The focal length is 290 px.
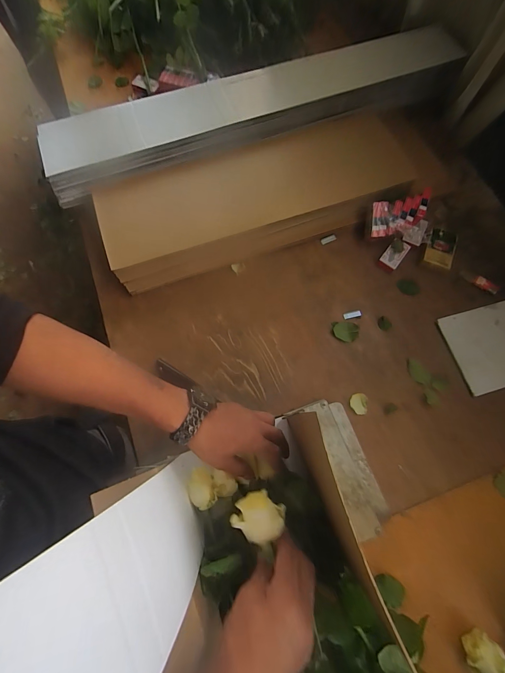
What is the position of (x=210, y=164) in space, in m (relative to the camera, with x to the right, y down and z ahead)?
(-0.088, -0.361, 0.616)

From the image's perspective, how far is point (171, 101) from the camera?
0.626 meters

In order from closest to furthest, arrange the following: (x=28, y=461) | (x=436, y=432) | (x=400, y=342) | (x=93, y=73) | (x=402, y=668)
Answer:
(x=28, y=461) < (x=402, y=668) < (x=436, y=432) < (x=400, y=342) < (x=93, y=73)

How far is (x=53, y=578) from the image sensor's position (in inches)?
6.86

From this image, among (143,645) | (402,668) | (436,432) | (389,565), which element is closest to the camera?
(143,645)

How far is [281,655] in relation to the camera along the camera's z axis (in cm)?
25.6

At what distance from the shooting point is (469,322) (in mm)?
581

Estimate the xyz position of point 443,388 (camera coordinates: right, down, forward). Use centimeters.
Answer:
(35.1, 9.5, 54.0)

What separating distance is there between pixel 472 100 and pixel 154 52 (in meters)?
0.810

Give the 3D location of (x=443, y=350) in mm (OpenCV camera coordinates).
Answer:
(368, 26, 567)

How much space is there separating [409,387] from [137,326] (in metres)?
0.527

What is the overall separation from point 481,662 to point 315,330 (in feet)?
1.712

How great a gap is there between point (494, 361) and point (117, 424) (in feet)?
2.268

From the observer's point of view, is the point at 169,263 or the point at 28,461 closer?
the point at 28,461

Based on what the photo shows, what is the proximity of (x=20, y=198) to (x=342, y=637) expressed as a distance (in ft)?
6.530

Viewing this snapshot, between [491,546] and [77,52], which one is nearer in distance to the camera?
[491,546]

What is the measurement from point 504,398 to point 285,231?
517 millimetres

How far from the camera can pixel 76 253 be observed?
137.7 cm

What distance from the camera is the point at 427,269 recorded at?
60.8 centimetres

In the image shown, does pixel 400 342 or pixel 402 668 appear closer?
pixel 402 668

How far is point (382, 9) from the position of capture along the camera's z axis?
31.65 inches

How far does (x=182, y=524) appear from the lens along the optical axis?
348 mm

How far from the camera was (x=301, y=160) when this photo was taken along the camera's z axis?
2.023 ft
